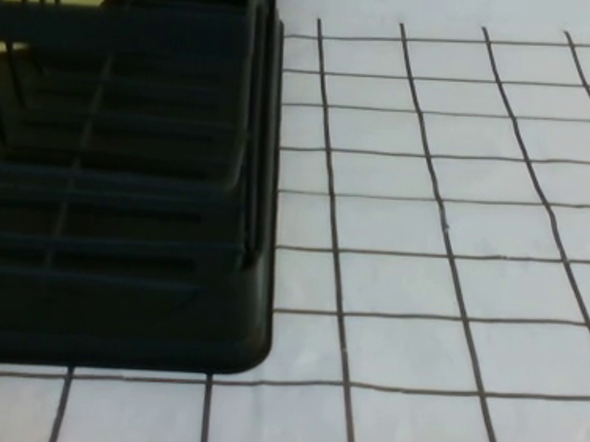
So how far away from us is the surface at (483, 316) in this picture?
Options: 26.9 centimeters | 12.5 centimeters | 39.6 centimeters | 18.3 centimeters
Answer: 39.6 centimeters
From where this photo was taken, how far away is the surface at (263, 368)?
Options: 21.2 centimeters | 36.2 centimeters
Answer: 36.2 centimeters
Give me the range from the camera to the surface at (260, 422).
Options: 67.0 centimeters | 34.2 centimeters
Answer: 34.2 centimeters
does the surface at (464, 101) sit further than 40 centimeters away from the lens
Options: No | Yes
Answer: Yes
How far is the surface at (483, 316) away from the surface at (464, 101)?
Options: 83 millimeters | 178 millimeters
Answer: 178 millimeters
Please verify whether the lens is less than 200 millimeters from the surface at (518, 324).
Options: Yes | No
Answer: No
